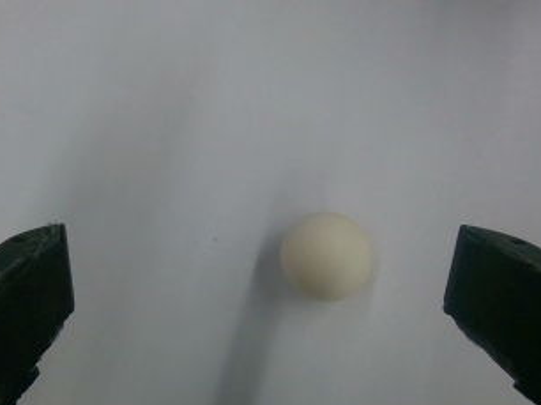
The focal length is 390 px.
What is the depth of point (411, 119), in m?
0.213
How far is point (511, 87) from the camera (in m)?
0.211
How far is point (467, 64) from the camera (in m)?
0.218
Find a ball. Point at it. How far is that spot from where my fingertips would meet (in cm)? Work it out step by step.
Where the fingertips would meet: at (257, 237), depth ≈ 11.4 cm
Ball: at (326, 257), depth ≈ 16.0 cm
Forward = object depth - fingertip depth = 16.0 - 11.4 = 4.6 cm
Right of the fingertips ≈ 3.3 cm
Down from the fingertips ≈ 1.1 cm
Distance = √(forward² + right² + down²) = √(4.6² + 3.3² + 1.1²) = 5.8 cm
